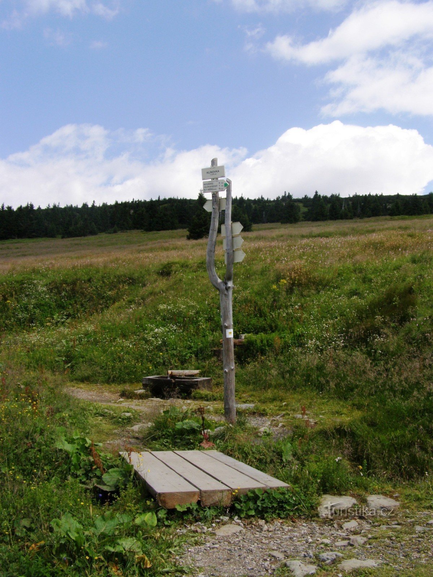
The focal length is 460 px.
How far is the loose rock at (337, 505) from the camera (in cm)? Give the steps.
Endpoints: (320, 503), (356, 503)
True size ≈ 35.7 cm
Size in pixels = 356 - 320 = 36 px
Depth = focal length * true size / size in pixels = 460 * 35.7 / 36 = 456.2 cm
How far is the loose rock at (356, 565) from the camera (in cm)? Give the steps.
Endpoints: (338, 567), (379, 561)
True size ≈ 30.4 cm
Size in pixels = sqrt((379 - 338)^2 + (567 - 561)^2) = 41 px
Depth = focal length * true size / size in pixels = 460 * 30.4 / 41 = 341.1 cm
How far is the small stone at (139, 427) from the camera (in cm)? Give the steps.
Endpoints: (130, 430), (152, 424)
True size ≈ 34.6 cm
Size in pixels = sqrt((152 - 130)^2 + (430 - 424)^2) = 23 px
Depth = focal length * true size / size in pixels = 460 * 34.6 / 23 = 692.0 cm
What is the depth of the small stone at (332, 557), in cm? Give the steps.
Endpoints: (319, 560), (342, 555)
True size ≈ 17.9 cm
Size in pixels = sqrt((342 - 319)^2 + (560 - 555)^2) = 24 px
Depth = focal length * true size / size in pixels = 460 * 17.9 / 24 = 343.1 cm
